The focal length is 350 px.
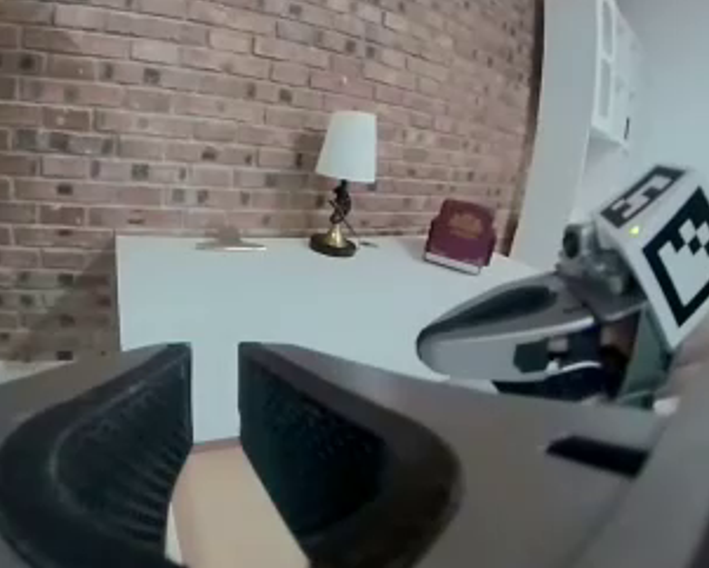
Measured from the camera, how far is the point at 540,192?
5.460 ft

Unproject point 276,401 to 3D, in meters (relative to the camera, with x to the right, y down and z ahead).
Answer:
(-0.019, 0.032, 0.096)

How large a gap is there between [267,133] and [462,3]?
0.960 meters

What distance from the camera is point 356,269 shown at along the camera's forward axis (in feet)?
3.067

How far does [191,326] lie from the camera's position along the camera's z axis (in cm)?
53.6

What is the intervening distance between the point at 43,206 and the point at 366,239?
0.944m

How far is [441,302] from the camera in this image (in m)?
0.869

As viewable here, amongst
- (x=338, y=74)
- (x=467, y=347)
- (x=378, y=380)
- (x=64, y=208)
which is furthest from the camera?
(x=338, y=74)

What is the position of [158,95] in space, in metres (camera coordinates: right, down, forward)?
(-0.424, -0.416, 0.634)

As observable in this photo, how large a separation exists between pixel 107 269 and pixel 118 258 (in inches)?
6.30

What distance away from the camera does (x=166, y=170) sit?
0.729 meters

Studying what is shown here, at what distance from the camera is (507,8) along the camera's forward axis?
4.294ft

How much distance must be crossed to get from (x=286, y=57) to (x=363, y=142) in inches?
12.02

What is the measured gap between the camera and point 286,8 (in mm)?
728

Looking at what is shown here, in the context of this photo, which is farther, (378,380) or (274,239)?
(274,239)

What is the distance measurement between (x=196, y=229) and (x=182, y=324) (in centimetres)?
40.1

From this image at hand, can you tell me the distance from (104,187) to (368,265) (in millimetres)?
698

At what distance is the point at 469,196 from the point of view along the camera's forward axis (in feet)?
5.072

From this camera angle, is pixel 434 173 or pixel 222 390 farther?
pixel 434 173

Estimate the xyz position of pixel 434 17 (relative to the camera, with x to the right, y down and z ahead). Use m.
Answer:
(0.350, -0.869, 1.059)

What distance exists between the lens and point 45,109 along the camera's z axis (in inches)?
19.19

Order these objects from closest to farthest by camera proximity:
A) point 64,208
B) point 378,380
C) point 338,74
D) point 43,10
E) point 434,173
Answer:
point 378,380
point 43,10
point 64,208
point 338,74
point 434,173

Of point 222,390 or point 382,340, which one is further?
point 382,340
